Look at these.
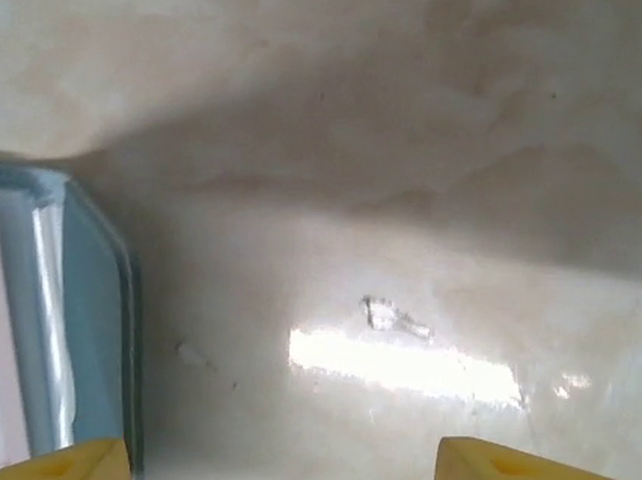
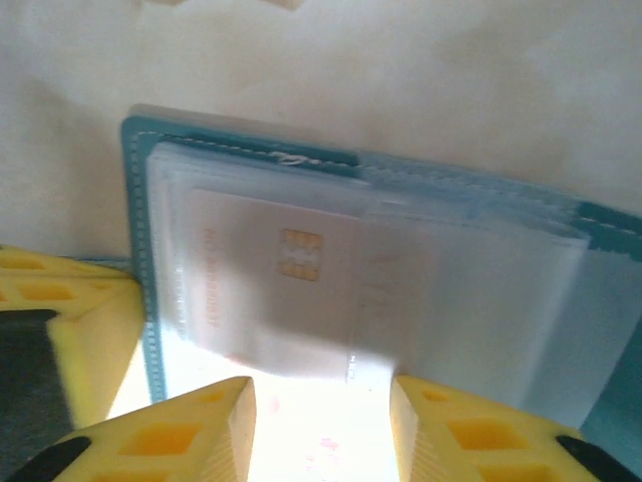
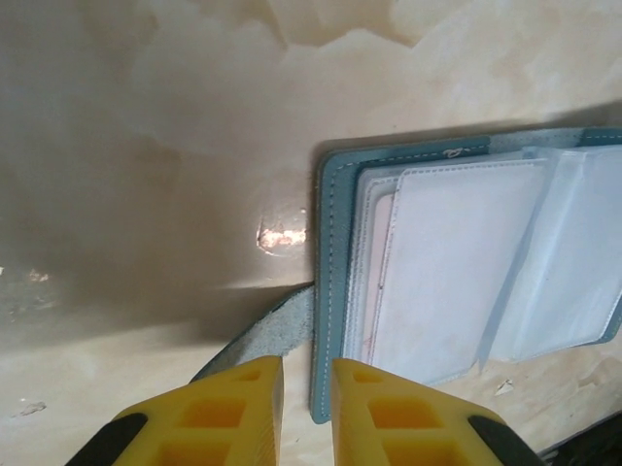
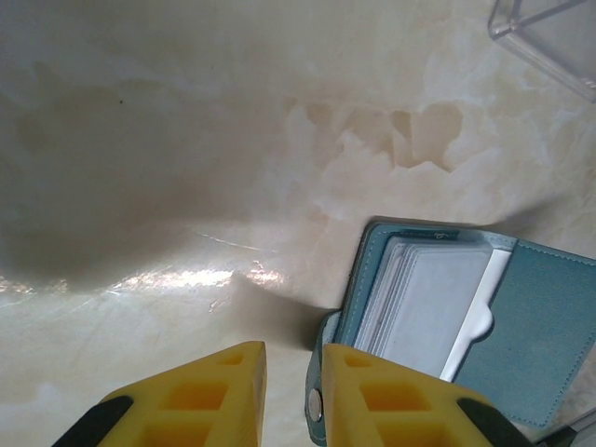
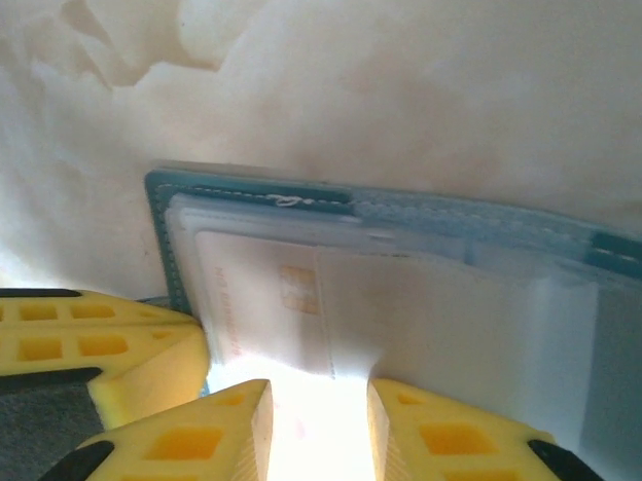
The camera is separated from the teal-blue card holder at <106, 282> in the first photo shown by 5.7 inches.
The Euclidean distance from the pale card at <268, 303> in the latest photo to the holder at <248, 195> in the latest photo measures 1.1 inches.
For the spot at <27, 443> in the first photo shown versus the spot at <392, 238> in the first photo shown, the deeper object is the spot at <27, 443> in the first photo shown.
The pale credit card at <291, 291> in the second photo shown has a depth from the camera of 3.5 inches.
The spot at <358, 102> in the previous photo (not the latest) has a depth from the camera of 4.8 inches.
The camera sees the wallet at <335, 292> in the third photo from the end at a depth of 4.6 inches.
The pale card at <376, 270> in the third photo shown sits 4.5 inches from the camera.
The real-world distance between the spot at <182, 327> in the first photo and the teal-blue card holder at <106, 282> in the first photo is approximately 0.9 inches.
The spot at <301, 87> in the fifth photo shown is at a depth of 3.1 inches.
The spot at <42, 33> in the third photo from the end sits 2.6 inches from the camera.
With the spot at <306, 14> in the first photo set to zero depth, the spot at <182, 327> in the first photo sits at 1.0 inches.
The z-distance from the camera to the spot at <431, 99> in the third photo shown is 4.2 inches.
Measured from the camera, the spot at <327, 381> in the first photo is 5.8 inches away.
